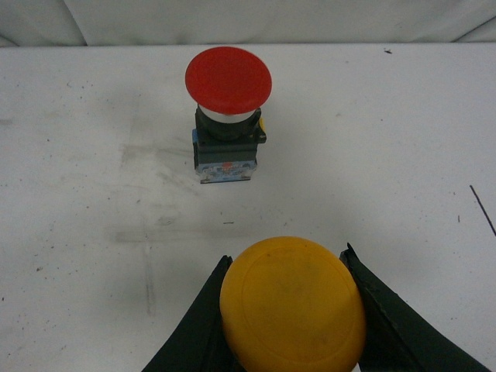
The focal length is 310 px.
What's the red-capped button located at (228, 79)'s width? Answer in a sentence. The width of the red-capped button located at (228, 79) is 1.5 inches.
